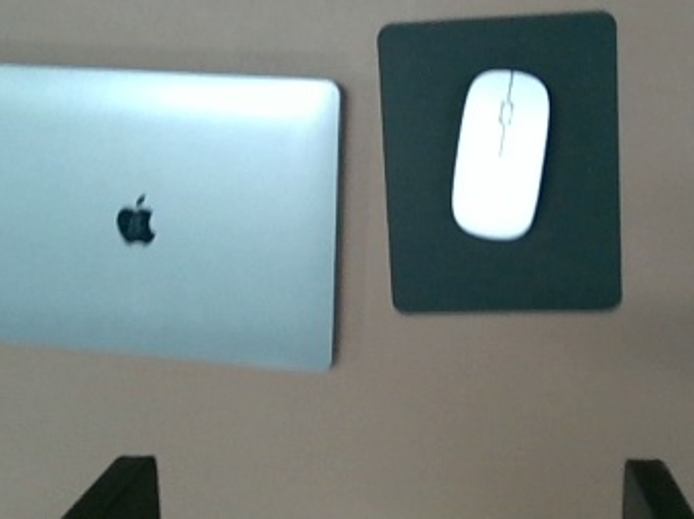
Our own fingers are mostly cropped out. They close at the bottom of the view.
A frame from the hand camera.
Getting the TCP in line with the white mouse takes 55 millimetres to the right and 96 millimetres up.
Along where the gripper points, the separation between its tips and the white mouse is 375 millimetres.
